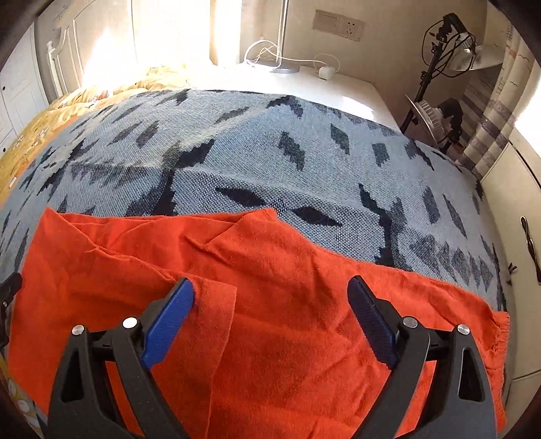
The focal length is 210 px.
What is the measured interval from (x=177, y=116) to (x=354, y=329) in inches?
13.78

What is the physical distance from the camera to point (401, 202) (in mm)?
209

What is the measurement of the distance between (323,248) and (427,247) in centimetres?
12.8

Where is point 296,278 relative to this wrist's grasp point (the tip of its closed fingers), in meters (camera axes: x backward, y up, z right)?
(-0.003, 0.001, 0.015)

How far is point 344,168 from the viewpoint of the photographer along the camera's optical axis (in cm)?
22.8

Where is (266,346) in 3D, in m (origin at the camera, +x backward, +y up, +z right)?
(-0.110, -0.073, -0.003)

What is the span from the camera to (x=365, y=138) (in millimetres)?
279

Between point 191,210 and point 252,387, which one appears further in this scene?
point 191,210

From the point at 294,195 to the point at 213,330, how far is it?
13.0 cm

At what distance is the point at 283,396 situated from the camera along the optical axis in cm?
9.2

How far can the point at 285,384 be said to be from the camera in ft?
0.319

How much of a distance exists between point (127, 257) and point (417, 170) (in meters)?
0.367

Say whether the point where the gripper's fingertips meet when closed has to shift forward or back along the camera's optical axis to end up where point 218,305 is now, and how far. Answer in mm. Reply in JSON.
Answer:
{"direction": "back", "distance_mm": 18}

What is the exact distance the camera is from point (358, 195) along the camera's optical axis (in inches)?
8.02

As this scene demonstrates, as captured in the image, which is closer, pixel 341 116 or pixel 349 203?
pixel 349 203

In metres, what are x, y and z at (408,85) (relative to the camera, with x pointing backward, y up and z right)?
(-0.544, 0.544, 0.536)

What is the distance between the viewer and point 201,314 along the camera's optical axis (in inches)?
4.21

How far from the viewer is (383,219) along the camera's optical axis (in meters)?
0.184

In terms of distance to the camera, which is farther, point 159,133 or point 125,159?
point 159,133

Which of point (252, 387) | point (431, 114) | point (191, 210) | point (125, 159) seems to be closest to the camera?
point (252, 387)

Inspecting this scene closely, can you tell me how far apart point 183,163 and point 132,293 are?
138 millimetres

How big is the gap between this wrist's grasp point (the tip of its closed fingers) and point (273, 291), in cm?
0.7

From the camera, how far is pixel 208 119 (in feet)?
0.878

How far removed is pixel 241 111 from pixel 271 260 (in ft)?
0.810

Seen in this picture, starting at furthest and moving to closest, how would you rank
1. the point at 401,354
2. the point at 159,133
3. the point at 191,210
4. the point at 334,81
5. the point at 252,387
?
the point at 334,81, the point at 159,133, the point at 191,210, the point at 252,387, the point at 401,354

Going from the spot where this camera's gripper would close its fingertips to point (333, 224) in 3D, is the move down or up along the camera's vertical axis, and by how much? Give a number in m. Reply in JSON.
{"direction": "up", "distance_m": 0.036}

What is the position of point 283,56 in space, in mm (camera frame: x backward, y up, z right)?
(-586, 619, 42)
